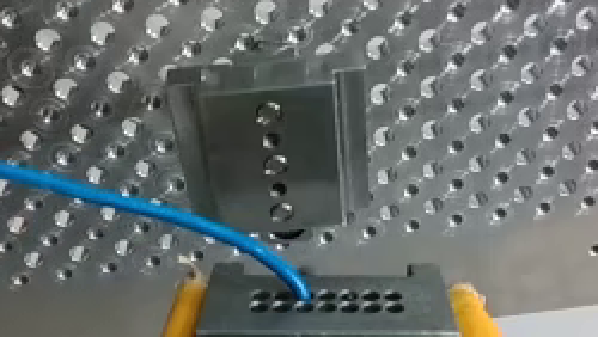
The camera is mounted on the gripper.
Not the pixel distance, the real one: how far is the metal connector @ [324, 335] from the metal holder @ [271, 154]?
I'd say 5.8cm.
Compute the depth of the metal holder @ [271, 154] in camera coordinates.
The metal holder @ [271, 154] sits about 16.6cm away.
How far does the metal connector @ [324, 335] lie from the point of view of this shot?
The camera is 11.8cm from the metal connector @ [324, 335].
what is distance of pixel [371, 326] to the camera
Roughly 12.0cm.
